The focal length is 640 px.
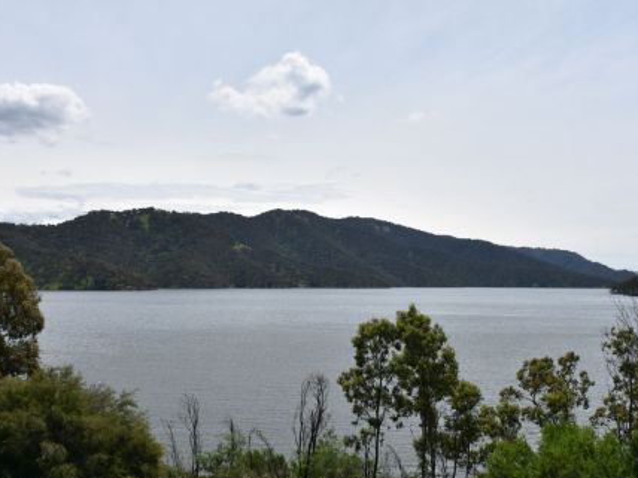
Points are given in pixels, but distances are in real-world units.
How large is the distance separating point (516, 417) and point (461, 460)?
7.07 meters

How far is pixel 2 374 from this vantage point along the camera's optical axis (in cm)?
4128

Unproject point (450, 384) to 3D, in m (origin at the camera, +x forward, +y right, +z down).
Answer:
(39.41, 8.23, 9.11)

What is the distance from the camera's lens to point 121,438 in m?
35.7

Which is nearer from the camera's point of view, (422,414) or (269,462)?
(422,414)

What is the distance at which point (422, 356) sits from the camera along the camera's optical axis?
39.3m

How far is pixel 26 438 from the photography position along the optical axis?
3346 cm

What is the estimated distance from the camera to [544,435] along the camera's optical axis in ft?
92.8

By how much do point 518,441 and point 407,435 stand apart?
116ft

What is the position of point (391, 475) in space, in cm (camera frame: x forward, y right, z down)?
(5344, 612, 2001)

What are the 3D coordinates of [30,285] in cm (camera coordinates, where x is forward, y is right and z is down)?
(4304, -1898, 307)

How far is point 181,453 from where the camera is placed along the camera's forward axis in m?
58.9

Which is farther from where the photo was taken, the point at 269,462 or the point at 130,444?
the point at 269,462

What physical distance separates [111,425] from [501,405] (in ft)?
85.7

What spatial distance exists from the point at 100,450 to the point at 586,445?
24.8 meters

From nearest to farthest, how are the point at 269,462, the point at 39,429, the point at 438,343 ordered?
the point at 39,429
the point at 438,343
the point at 269,462

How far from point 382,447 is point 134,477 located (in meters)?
31.9

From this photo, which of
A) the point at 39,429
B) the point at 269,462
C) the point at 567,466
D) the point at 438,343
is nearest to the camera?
the point at 567,466

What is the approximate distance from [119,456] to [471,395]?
72.9 ft

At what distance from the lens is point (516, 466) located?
28.6 metres

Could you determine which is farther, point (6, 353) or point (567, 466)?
point (6, 353)

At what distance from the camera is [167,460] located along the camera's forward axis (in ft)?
190

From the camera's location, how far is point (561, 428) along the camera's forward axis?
28.0 meters
